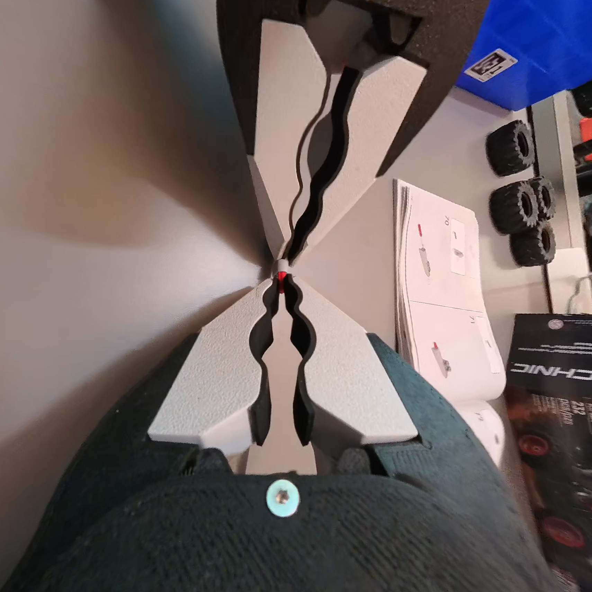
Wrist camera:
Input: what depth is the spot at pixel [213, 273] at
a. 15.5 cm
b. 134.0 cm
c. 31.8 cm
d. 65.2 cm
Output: a
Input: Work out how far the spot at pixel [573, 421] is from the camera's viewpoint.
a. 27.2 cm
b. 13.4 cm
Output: a
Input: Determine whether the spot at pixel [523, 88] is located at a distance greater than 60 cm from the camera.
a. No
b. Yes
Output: a
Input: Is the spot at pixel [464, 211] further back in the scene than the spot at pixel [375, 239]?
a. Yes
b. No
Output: a
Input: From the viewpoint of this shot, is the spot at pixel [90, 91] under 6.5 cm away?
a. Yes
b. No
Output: b
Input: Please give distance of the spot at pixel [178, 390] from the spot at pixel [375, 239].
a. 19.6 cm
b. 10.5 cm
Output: a
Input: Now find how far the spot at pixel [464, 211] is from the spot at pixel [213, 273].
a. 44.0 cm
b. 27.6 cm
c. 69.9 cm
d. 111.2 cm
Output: b
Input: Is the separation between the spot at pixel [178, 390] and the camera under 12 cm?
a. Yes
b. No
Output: a
